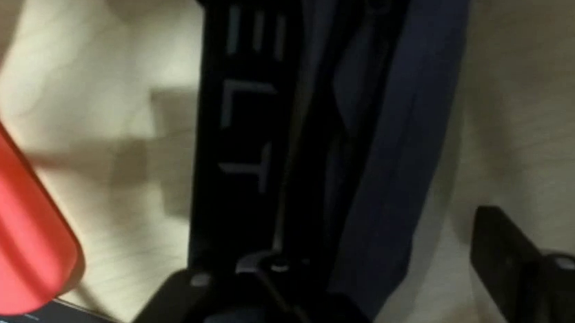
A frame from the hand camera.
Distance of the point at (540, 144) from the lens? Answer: 0.162 meters
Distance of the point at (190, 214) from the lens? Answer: 0.161 meters
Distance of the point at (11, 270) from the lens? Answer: 0.161 meters
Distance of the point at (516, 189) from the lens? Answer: 0.167 meters
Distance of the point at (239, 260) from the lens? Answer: 0.159 meters
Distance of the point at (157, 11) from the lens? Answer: 0.149 meters
